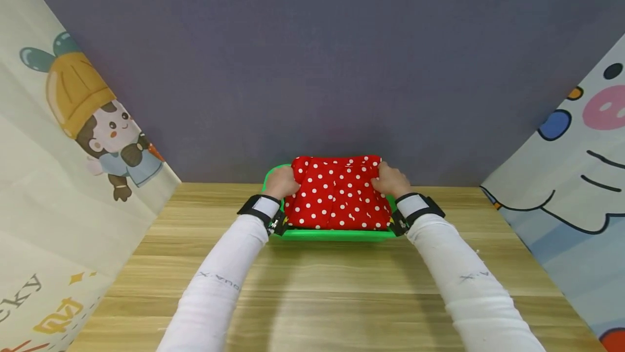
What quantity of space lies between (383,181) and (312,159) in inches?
7.58

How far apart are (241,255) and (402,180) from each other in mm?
335

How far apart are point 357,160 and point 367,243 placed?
0.240m

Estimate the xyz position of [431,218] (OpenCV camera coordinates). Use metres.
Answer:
(0.186, 0.074, 0.362)

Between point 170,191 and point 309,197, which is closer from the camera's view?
point 309,197

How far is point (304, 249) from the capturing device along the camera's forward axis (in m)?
0.576

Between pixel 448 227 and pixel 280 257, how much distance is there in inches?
15.05

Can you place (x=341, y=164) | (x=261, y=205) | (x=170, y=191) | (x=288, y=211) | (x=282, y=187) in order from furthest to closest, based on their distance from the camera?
(x=170, y=191)
(x=341, y=164)
(x=288, y=211)
(x=282, y=187)
(x=261, y=205)

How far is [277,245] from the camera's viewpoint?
0.579m

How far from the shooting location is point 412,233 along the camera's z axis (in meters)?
0.376

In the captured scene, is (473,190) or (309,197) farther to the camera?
(473,190)

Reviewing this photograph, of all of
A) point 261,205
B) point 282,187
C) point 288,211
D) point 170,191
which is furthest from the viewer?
point 170,191

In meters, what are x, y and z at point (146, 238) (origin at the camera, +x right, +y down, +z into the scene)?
(-0.438, 0.182, 0.597)

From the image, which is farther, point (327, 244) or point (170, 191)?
point (170, 191)

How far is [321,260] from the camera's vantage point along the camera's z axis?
1.828ft

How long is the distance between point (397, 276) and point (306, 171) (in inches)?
13.66

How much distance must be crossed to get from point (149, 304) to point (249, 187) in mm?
424

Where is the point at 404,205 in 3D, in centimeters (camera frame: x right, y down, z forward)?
(15.8, 5.6, 39.7)

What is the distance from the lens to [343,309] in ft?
1.545

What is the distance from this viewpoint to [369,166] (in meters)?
0.570

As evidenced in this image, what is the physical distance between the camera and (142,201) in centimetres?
60.1

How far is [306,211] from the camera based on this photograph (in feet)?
1.783

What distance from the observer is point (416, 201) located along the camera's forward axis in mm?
389
